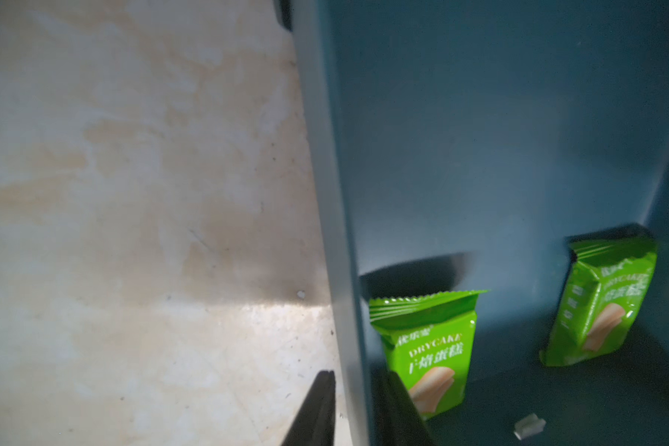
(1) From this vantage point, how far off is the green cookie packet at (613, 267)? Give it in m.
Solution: 0.123 m.
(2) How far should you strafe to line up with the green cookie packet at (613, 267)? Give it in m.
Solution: Right 0.132 m.
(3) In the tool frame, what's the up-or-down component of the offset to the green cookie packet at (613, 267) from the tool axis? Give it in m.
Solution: Up 0.017 m.
